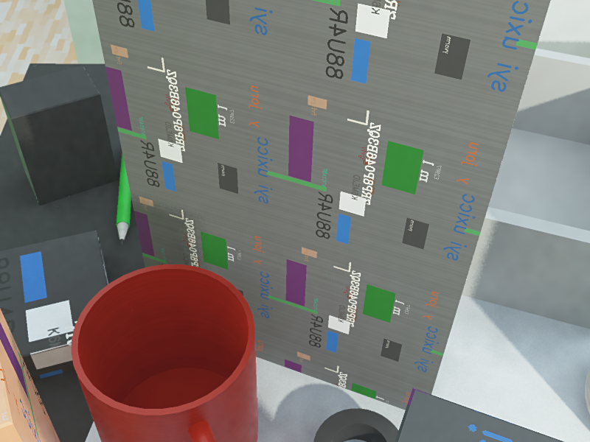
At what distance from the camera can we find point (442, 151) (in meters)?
0.288

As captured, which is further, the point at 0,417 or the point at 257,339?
the point at 257,339

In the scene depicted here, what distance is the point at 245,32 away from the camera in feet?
0.937

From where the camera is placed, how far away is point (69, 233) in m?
0.521

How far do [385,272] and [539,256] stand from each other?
140 mm

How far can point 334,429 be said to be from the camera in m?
0.398

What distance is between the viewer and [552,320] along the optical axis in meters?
0.476

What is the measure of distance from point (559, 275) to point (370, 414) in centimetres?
14.9

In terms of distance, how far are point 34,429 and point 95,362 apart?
107 mm

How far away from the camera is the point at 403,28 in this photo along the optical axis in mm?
258

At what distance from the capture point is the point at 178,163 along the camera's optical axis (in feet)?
1.163

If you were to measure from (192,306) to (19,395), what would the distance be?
0.483ft

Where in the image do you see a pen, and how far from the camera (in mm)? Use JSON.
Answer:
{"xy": [123, 204], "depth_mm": 529}

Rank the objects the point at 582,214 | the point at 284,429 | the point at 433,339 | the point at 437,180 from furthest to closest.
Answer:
the point at 582,214 > the point at 284,429 > the point at 433,339 > the point at 437,180

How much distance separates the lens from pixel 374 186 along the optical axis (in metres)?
0.315

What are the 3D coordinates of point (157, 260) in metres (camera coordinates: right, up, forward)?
(-0.080, -0.023, 0.419)

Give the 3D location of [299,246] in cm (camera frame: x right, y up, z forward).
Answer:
(0.2, -1.3, 36.2)

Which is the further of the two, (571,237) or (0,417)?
(571,237)
